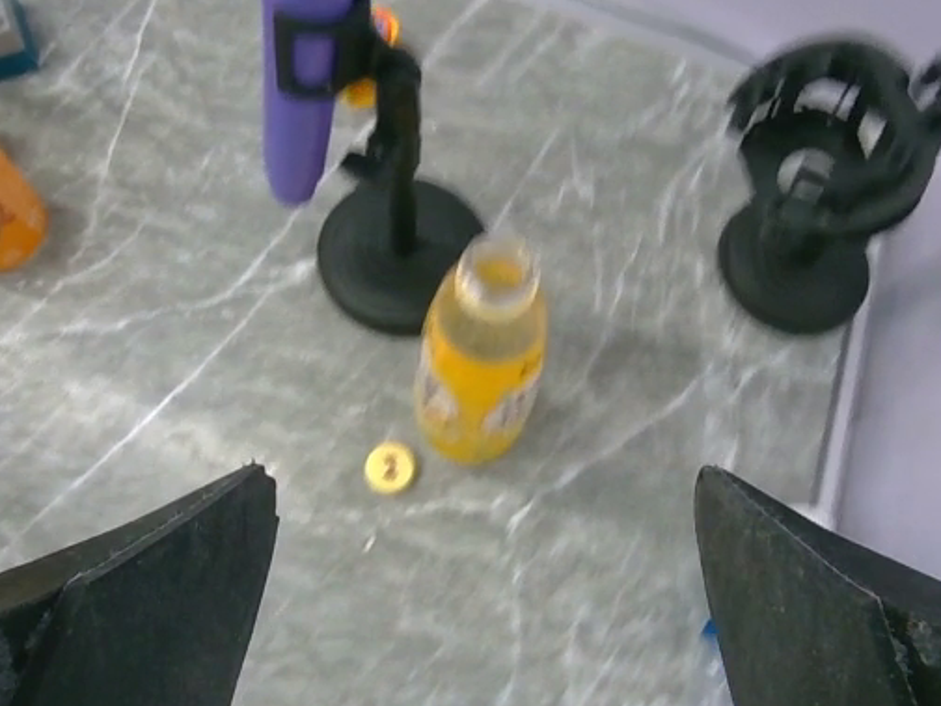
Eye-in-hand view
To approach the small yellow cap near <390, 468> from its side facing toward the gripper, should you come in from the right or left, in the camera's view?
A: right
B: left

A

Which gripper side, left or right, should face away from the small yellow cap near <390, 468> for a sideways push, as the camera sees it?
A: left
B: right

B

